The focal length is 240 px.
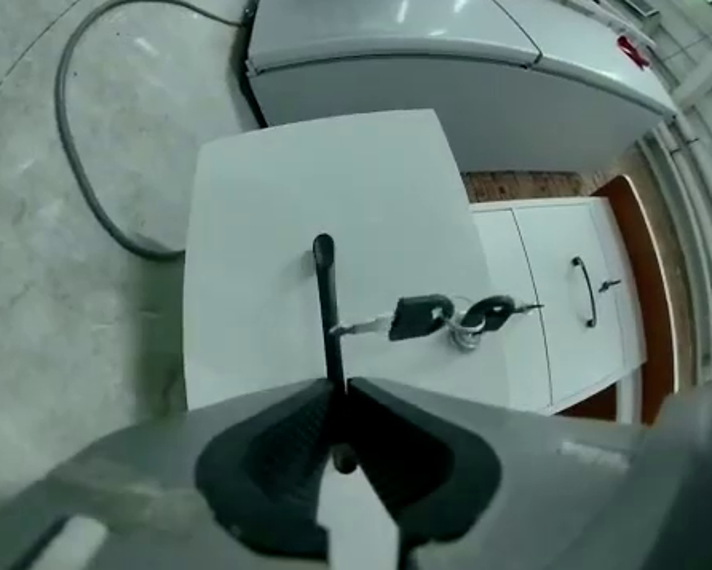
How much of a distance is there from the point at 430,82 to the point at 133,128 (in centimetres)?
56.4

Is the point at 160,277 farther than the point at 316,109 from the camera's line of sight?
No

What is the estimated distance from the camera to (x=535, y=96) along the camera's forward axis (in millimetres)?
450

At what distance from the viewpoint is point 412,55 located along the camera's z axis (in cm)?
35.5

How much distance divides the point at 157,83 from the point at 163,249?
0.613 ft

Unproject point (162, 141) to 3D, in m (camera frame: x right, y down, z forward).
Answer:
(-0.204, -0.148, 0.179)

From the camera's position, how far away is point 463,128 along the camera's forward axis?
588 mm

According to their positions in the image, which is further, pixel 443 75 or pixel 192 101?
pixel 443 75

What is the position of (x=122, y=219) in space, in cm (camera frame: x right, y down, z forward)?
(-19.1, -4.9, 14.0)

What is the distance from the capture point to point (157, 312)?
0.595 ft

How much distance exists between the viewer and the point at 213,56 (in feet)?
0.840

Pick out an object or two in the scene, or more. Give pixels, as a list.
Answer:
- thin black drawer handle [324, 296]

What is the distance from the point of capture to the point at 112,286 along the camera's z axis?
0.432 feet

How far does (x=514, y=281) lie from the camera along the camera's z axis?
0.308m

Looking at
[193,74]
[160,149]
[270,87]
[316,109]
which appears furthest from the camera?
[316,109]

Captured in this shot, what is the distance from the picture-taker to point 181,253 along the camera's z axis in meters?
0.219

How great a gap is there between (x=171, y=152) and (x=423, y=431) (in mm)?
320

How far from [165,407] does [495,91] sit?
0.838 meters
